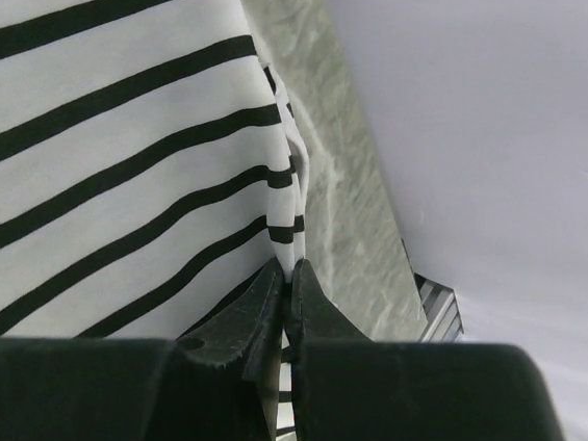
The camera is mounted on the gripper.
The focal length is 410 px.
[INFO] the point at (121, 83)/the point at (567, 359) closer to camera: the point at (121, 83)
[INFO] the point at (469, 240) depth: 28.9 cm
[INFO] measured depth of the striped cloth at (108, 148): 12.0 cm
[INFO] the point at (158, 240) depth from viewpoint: 13.8 cm
